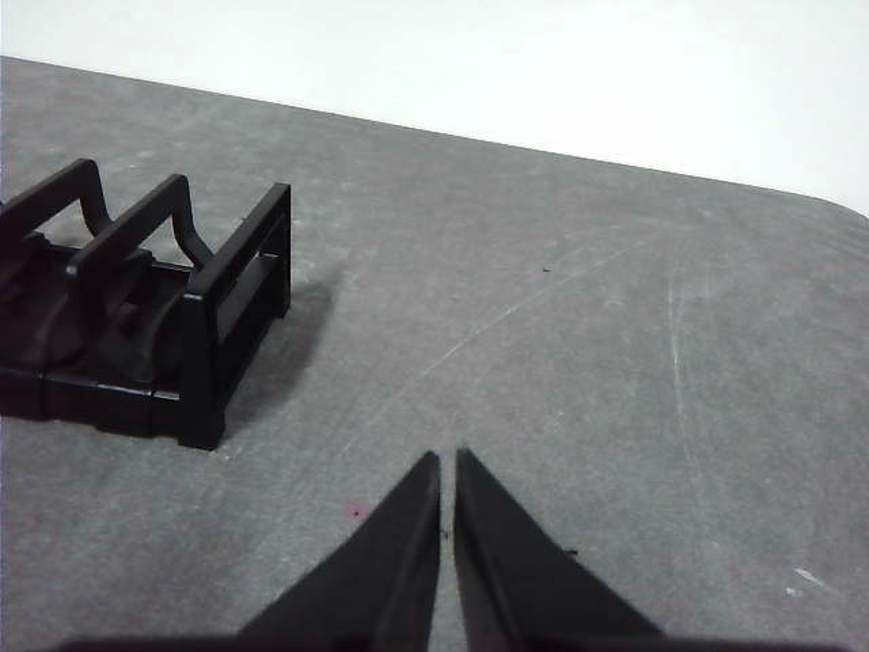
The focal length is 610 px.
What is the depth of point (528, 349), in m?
0.369
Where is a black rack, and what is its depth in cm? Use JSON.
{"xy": [122, 340], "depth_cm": 26.0}
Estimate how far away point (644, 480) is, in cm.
29.3
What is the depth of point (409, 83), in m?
0.671
